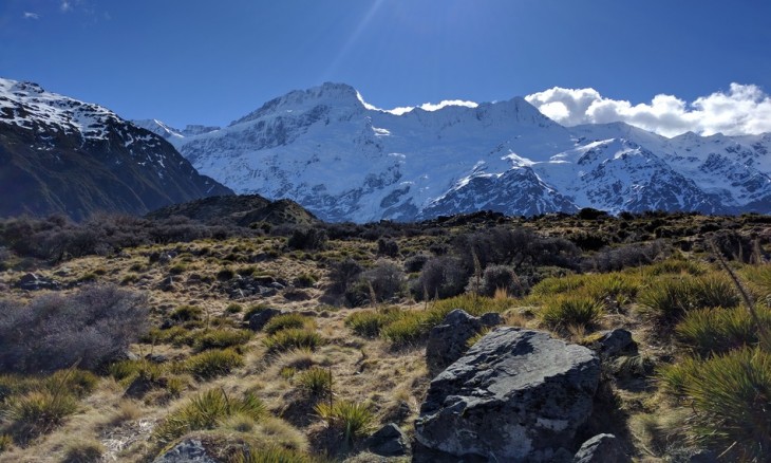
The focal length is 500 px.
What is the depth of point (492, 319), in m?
8.086
